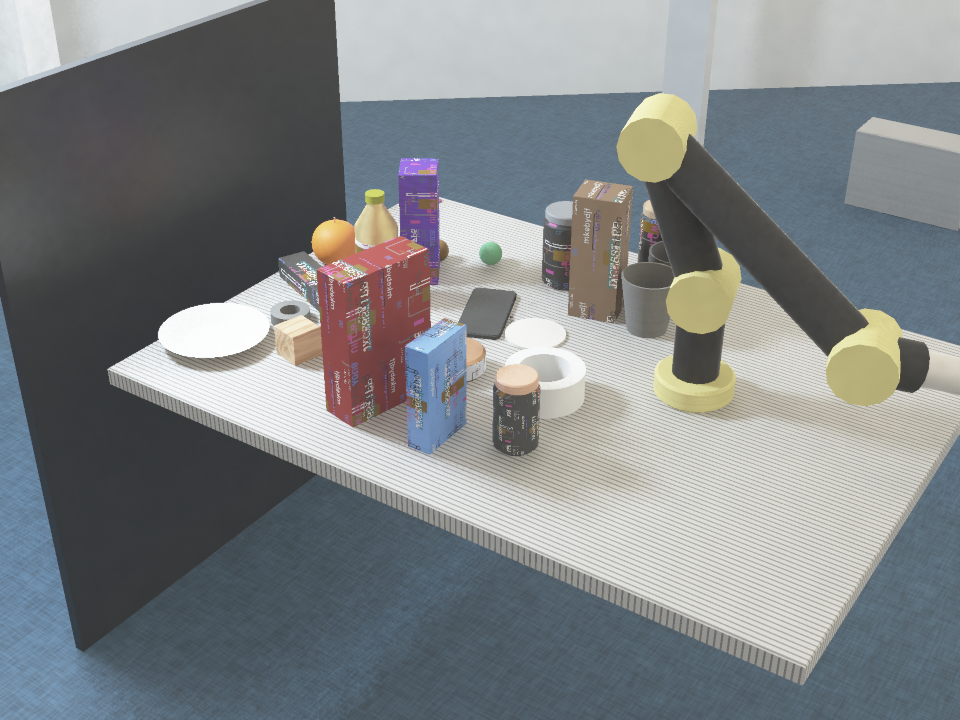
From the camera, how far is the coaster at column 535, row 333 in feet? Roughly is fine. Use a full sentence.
The depth at the coaster at column 535, row 333 is 7 ft.
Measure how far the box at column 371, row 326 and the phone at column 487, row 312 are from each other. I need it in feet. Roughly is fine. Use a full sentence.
As the crow flies, the box at column 371, row 326 to the phone at column 487, row 312 is 1 ft.
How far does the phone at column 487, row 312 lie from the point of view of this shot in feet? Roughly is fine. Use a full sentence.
The estimated depth of the phone at column 487, row 312 from the camera is 7 ft.
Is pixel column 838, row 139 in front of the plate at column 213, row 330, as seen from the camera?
no
